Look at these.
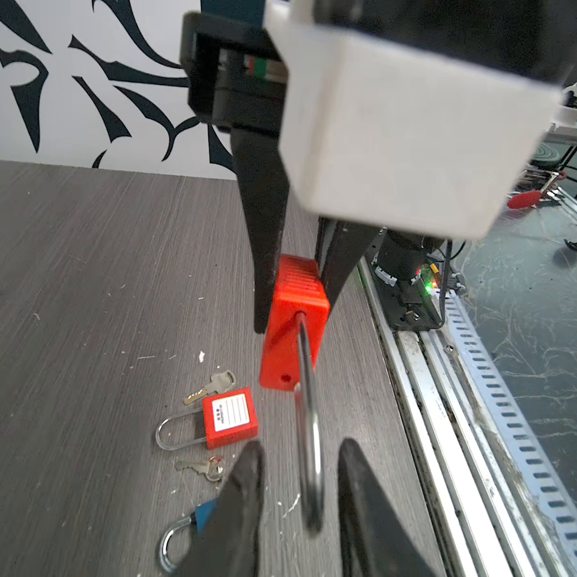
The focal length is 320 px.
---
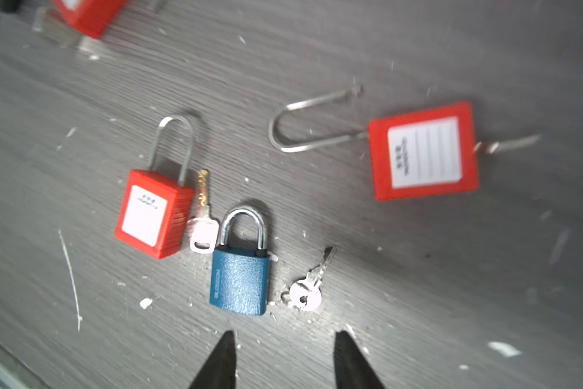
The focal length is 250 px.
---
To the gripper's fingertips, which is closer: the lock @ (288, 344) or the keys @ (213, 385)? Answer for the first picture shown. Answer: The lock
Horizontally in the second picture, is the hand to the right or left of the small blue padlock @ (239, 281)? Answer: Right
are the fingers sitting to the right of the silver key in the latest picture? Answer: Yes
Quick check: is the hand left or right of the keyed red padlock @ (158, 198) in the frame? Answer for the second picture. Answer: Right
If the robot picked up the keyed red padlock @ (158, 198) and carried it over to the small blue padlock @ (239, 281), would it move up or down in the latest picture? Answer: Down
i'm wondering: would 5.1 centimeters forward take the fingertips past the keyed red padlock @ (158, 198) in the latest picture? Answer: No
